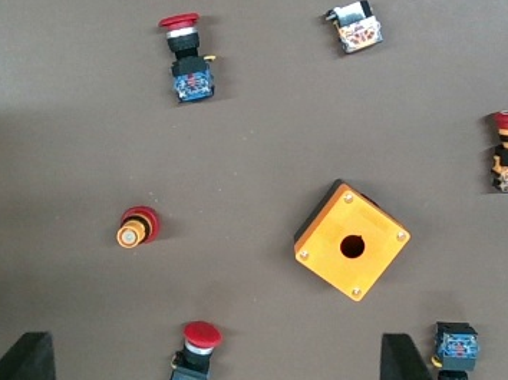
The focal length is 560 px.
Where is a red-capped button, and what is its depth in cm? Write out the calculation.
Location: (200, 334)
Endpoints: (184, 335), (221, 335)
Span in pixels = 221 − 184 = 37 px
True span ≈ 3.7 cm
Distance = focal length × true span ÷ span in pixels = 560 × 3.7 ÷ 37 = 56.0 cm
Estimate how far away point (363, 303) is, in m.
0.56
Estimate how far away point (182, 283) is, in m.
0.56
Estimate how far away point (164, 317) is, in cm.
56.9
